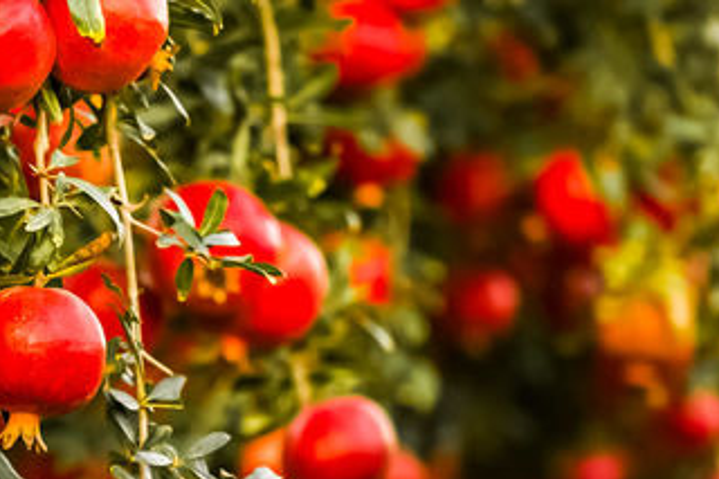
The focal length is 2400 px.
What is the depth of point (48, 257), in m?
1.503
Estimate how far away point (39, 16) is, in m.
1.486
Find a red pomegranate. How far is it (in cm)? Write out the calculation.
Pixel: (32, 356)
Edges: (14, 444), (46, 288)
Size in the image = √((46 − 14)² + (444 − 288)²) = 159 px
Actual size ≈ 9.7 cm
Distance = focal length × actual size / size in the image = 2400 × 9.7 / 159 = 146.4 cm
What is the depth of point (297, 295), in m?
1.869
